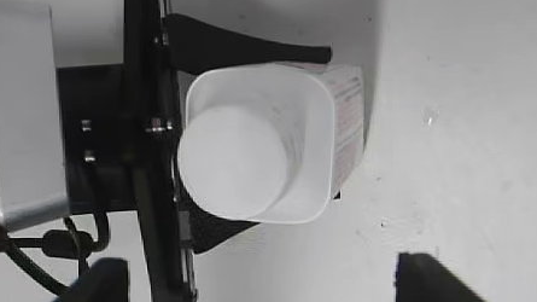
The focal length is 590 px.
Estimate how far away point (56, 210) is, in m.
0.19
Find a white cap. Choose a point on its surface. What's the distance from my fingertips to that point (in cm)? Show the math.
Where the fingertips would meet: at (262, 299), depth ≈ 12.1 cm
White cap: at (232, 154), depth ≈ 18.5 cm
Ahead = object depth − fingertip depth = 18.5 − 12.1 = 6.4 cm
Right of the fingertips ≈ -1.0 cm
Down from the fingertips ≈ -3.2 cm
Distance = √(ahead² + right² + down²) = √(6.4² + (-1.0)² + (-3.2)²) = 7.2 cm
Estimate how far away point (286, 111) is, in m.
0.20
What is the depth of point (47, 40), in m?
0.18
